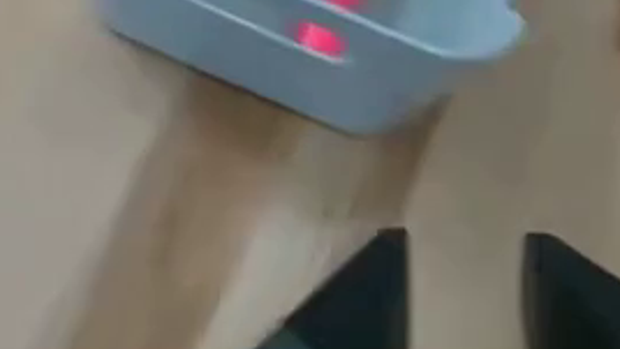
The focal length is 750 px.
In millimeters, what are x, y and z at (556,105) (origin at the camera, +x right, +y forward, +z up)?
(98, 288, 28)

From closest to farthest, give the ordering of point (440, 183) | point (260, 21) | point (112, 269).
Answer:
point (260, 21) → point (112, 269) → point (440, 183)

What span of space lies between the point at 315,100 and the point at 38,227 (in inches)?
3.66

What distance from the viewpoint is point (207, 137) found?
25.8 centimetres

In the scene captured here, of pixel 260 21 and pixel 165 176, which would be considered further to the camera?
pixel 165 176

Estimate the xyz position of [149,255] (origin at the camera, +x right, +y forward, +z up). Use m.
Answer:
(-0.049, 0.242, -0.025)

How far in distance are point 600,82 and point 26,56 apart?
0.704ft

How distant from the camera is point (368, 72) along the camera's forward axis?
216 mm

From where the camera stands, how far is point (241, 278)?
24.5 cm

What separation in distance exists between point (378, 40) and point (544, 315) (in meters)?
0.12

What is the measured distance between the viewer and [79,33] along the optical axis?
262 millimetres

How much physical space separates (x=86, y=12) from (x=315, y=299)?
0.688 ft

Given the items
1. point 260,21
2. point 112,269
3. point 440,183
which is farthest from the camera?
point 440,183

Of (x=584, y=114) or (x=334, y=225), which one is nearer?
(x=334, y=225)

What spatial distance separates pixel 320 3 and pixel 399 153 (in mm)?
92

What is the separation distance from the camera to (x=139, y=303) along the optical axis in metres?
0.24

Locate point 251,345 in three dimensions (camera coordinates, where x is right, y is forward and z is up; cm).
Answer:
(-1.7, 23.9, -5.3)

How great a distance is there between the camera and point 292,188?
0.26 meters

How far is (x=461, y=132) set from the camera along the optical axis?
276 millimetres

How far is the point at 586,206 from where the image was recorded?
276 mm

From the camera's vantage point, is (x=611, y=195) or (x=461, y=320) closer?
(x=461, y=320)

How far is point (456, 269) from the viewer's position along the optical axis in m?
0.26

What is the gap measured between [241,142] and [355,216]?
4.6 cm
